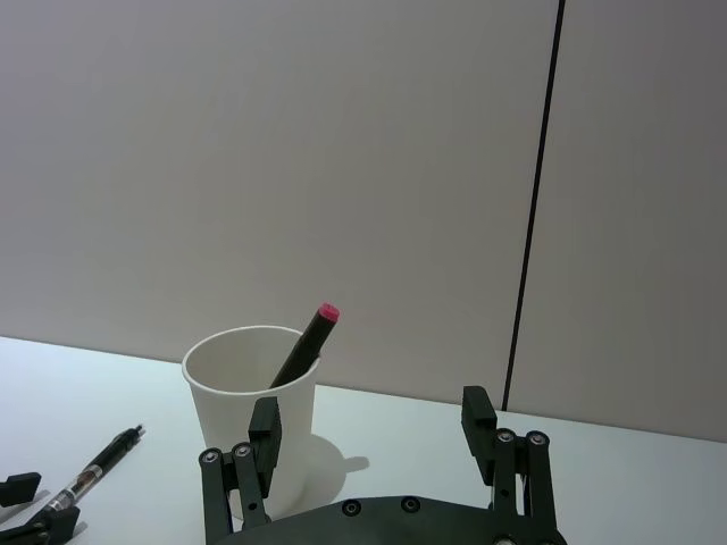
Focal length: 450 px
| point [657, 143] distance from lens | 32.7 cm |
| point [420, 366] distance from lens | 43.8 cm |
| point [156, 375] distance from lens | 47.8 cm |
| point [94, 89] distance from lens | 41.2 cm |
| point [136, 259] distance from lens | 47.1 cm |
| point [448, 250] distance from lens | 39.2 cm |
